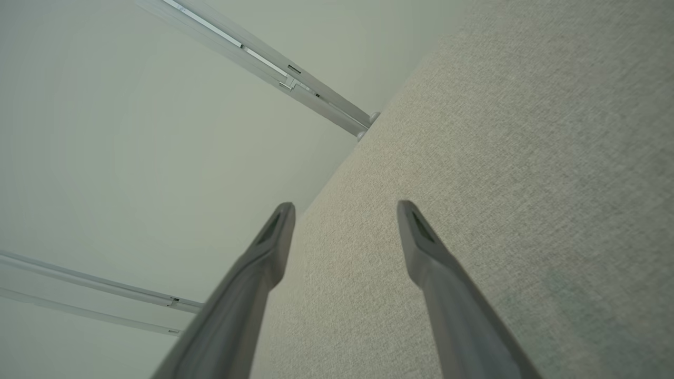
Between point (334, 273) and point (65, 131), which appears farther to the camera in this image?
point (65, 131)

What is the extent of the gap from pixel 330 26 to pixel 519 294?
628mm

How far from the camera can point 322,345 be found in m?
0.254

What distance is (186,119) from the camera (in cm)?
64.7

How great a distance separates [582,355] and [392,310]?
0.115 metres

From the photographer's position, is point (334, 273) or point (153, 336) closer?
point (334, 273)

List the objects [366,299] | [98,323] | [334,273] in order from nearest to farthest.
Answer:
[366,299] < [334,273] < [98,323]

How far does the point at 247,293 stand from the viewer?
71mm

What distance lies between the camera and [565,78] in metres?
0.162

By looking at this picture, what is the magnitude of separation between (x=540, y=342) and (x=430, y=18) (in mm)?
680

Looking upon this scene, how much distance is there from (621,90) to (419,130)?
154 millimetres

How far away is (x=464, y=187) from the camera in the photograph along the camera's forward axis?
0.630 feet

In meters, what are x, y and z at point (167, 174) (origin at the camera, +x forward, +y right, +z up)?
(0.711, -0.467, 0.039)

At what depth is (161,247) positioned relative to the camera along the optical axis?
82.7 cm

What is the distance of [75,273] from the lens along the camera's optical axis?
83.9 centimetres

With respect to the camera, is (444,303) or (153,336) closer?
(444,303)

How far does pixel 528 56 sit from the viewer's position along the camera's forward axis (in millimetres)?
195

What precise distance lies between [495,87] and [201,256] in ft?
3.072

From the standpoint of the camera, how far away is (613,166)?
123mm

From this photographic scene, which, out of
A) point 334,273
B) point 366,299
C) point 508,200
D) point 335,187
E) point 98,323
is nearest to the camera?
point 508,200

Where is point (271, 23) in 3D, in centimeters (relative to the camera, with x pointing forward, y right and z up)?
(56.6, -14.3, 36.4)

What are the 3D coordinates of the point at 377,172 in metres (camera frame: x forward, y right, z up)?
(0.304, 0.048, 0.019)

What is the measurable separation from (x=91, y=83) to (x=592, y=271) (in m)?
0.863
